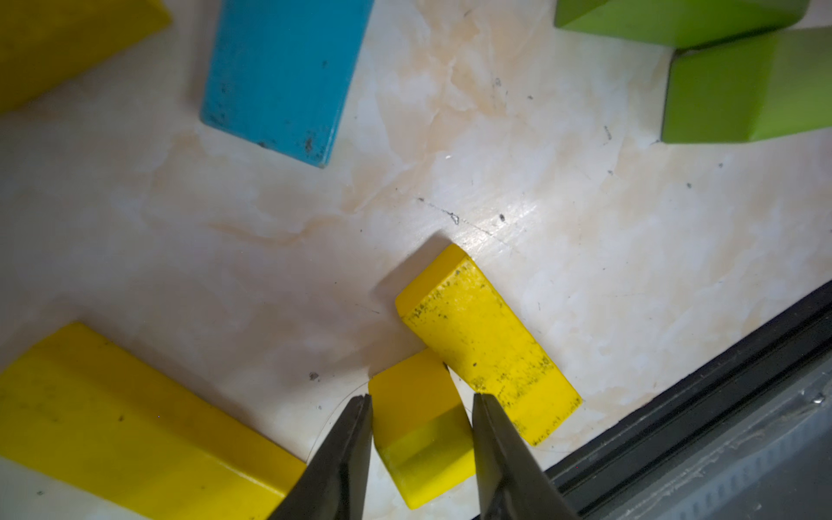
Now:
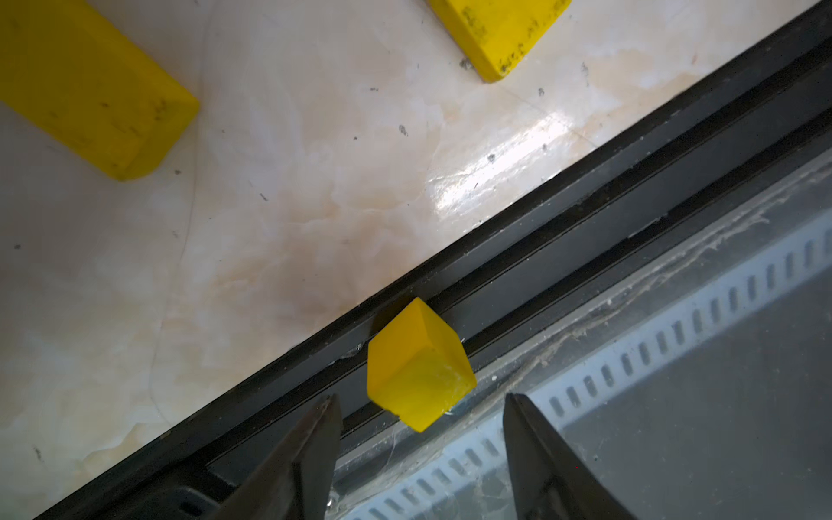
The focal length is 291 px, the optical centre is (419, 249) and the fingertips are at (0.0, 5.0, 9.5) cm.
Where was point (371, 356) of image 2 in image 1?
out of view
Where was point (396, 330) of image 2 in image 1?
out of view
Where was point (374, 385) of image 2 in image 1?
out of view
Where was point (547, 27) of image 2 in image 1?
[565, 418]
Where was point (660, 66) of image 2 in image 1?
[633, 392]
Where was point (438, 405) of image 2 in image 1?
out of view
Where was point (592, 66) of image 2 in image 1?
[588, 399]
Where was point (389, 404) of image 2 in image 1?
out of view
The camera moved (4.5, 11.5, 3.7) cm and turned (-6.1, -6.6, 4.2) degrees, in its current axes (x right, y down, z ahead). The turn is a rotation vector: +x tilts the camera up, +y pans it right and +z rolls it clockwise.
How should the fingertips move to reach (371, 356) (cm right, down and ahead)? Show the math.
Match in image 1: out of view, so can't triangulate
Depth by eye ≈ 11.9 cm
Right of the camera ≈ -2.0 cm
Down from the camera ≈ 4.1 cm
Offset = (right, down, depth) − fingertips = (-2.0, 4.1, 11.9) − (0.0, 5.0, 9.5) = (-2.0, -0.9, 2.4) cm
Between the fingers? no
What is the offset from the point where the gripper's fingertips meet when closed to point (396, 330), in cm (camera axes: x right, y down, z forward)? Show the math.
Match in image 1: out of view, so can't triangulate
Depth by eye ≈ 11.7 cm
Right of the camera ≈ -0.9 cm
Down from the camera ≈ 3.1 cm
Offset = (right, down, depth) − fingertips = (-0.9, 3.1, 11.7) − (0.0, 5.0, 9.5) = (-0.9, -1.9, 2.2) cm
Between the fingers? no
